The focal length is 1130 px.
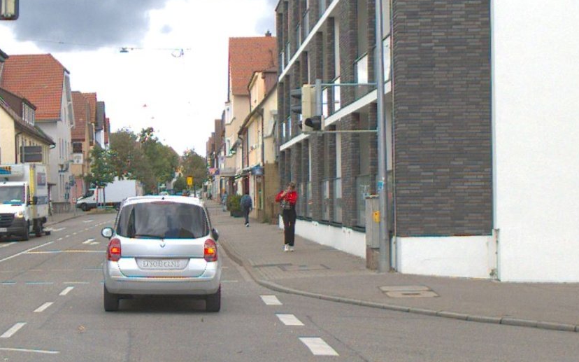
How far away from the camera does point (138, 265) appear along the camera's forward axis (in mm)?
14829

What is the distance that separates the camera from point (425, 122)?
21364 millimetres

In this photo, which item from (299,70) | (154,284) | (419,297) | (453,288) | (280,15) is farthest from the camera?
(280,15)

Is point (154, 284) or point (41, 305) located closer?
point (154, 284)

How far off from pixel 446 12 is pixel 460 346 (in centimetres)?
1028

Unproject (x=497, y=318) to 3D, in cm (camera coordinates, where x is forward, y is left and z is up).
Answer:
(1582, -285, -181)

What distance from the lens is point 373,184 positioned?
24.9m

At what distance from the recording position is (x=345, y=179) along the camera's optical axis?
29354 millimetres

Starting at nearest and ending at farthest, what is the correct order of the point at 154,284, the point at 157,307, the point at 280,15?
1. the point at 154,284
2. the point at 157,307
3. the point at 280,15

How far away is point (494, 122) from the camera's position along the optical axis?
70.5 feet

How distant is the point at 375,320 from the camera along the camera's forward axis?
49.5ft

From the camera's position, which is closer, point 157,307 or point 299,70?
point 157,307

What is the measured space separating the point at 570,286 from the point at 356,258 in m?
6.80

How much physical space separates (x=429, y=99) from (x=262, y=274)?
14.7ft

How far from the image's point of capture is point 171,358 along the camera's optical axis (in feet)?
35.0

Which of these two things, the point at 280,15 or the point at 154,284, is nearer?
the point at 154,284

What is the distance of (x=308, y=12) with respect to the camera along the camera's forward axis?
131ft

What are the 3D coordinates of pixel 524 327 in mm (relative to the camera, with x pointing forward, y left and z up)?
(15062, -3057, -1822)

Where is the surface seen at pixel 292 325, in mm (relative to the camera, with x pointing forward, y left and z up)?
(13845, -38, -1691)

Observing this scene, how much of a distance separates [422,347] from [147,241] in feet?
14.5

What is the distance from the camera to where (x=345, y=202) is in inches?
1152

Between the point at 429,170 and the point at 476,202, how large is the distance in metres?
1.03

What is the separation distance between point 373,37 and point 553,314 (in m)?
10.3
